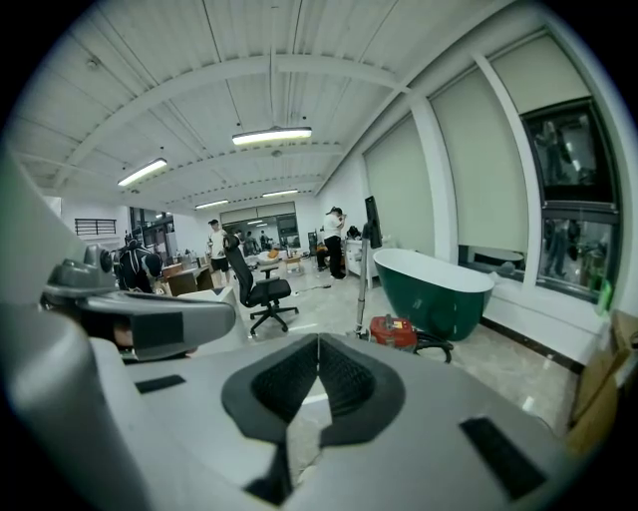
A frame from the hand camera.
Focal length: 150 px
The photo places the canister at (394, 330) at a depth of 0.74 m.
The vertical tube at (362, 283) sits 0.76 m from the camera.
The spot at pixel (348, 243) sits 2.80 m from the camera.
When the spot at pixel (245, 264) and the spot at pixel (369, 260) are compared by camera distance, the farther is the spot at pixel (369, 260).
A string stretched from the vertical tube at (362, 283) to the canister at (394, 330) would measure 0.34 m.
The camera is separated from the spot at pixel (259, 316) by 1.86 m.
